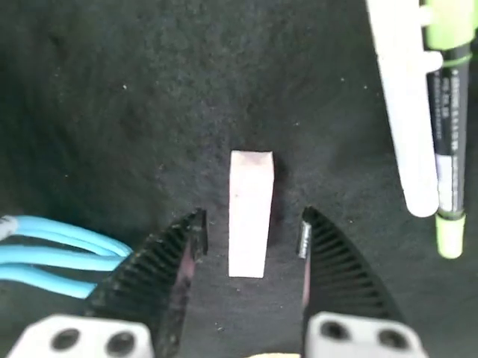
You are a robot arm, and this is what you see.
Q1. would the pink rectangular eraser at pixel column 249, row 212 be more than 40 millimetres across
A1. no

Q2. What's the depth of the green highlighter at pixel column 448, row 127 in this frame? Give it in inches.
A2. 4.4 inches

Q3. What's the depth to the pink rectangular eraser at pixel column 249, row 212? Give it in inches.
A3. 5.3 inches

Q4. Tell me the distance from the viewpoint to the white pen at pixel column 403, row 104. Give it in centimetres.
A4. 10.8 centimetres

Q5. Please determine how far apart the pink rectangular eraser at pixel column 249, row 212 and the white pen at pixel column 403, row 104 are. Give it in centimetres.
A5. 6.6 centimetres

